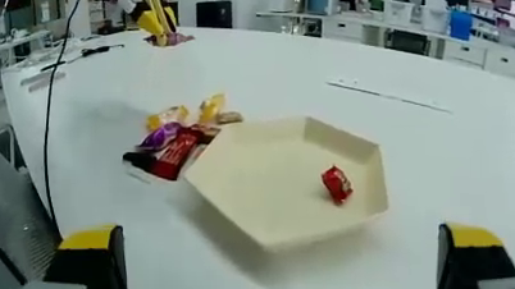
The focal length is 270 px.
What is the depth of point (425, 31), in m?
2.11
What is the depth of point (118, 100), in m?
0.50
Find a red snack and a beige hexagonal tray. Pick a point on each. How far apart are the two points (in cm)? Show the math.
Red snack: pixel (333, 178), depth: about 26.3 cm
Beige hexagonal tray: pixel (259, 169), depth: about 30.8 cm
Offset in the image plane: about 7.9 cm
Depth offset = 30.8 - 26.3 = 4.5 cm
Straight-line distance = sqrt(offset in the image plane^2 + depth offset^2) = sqrt(7.9^2 + 4.5^2) = 9.1 cm
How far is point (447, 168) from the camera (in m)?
0.32
